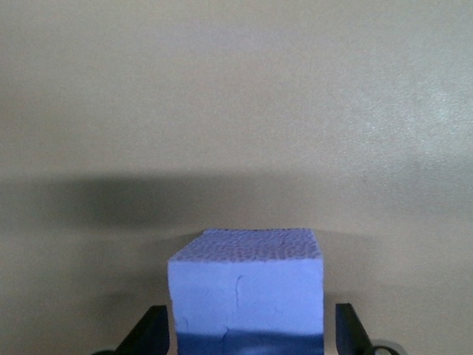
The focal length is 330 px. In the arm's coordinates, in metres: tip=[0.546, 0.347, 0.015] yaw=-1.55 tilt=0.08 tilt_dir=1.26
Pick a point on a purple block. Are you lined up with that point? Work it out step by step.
Purple block: pixel (246, 307)
Where the gripper would land: (251, 312)
Offset right in the picture: about 0.003 m
Offset up in the picture: about 0.021 m
Picture right, in the arm's axes = (cos(yaw), sin(yaw)) = (cos(-1.55), sin(-1.55)) = (0.021, -1.000)
Picture up, in the arm's axes = (-sin(yaw), cos(yaw)) = (1.000, 0.021)
Move = offset right * picture right + offset up * picture up = 0.003 * (0.021, -1.000) + 0.021 * (1.000, 0.021) = (0.021, -0.003) m
New position = tip + move = (0.546, 0.347) + (0.021, -0.003) = (0.567, 0.344) m
Distance to move = sqrt(0.021^2 + (-0.003)^2) = 0.021 m
Lined up (within 0.02 m)? 0.021 >= 0.02, so no
